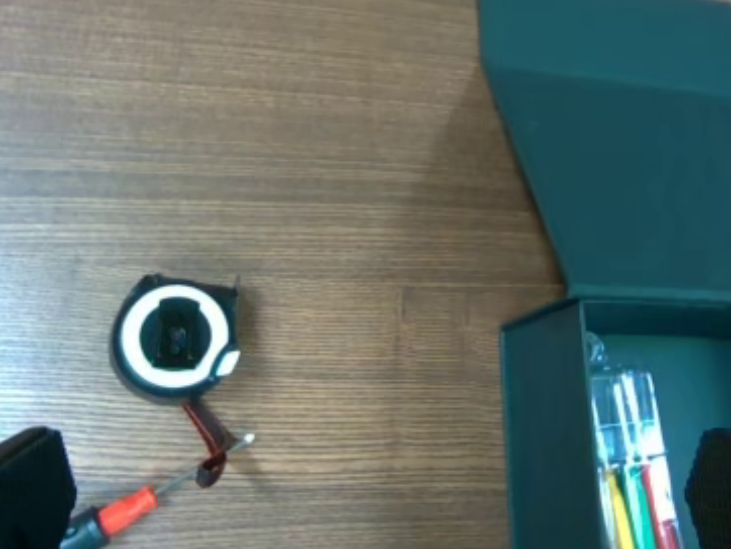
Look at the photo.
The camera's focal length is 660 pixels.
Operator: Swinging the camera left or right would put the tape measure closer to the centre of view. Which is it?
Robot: left
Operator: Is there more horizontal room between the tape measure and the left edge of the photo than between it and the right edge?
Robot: no
